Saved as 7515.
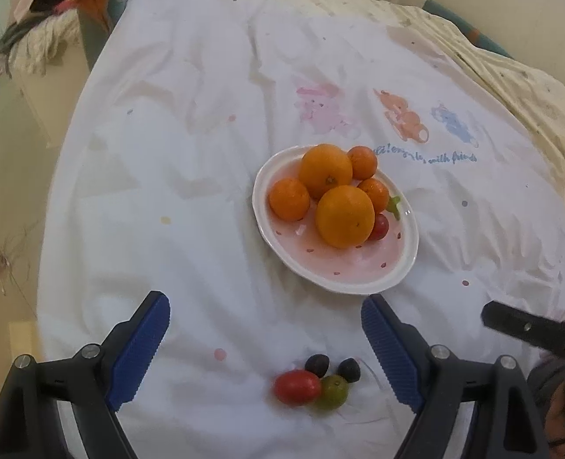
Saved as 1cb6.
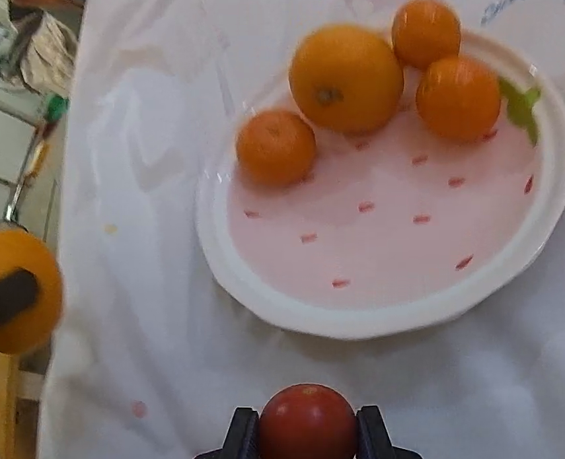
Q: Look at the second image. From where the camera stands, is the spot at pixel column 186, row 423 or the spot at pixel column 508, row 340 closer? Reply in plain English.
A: I'd say the spot at pixel column 508, row 340.
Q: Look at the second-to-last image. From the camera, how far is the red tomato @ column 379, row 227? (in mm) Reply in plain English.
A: Around 286 millimetres.
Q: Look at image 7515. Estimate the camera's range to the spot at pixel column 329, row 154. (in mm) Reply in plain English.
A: I'd estimate 281 millimetres.
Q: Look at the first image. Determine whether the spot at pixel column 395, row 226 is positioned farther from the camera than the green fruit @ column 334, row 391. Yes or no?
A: yes
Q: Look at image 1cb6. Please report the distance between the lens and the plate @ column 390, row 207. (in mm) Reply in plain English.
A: The camera is 200 millimetres from the plate @ column 390, row 207.
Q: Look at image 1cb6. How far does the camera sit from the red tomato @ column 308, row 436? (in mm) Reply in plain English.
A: 100 millimetres.
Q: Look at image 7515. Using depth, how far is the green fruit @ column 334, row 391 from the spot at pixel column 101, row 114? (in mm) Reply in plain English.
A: About 406 millimetres, straight-line.
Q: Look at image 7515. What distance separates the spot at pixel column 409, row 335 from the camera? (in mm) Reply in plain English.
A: Depth: 78 millimetres.
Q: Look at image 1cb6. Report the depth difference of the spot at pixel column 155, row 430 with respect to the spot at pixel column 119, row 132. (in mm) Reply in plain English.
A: My estimate is -134 millimetres.
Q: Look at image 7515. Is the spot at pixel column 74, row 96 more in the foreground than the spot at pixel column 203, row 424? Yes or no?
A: no
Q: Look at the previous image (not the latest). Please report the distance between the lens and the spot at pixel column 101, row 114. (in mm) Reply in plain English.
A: Estimated at 272 millimetres.
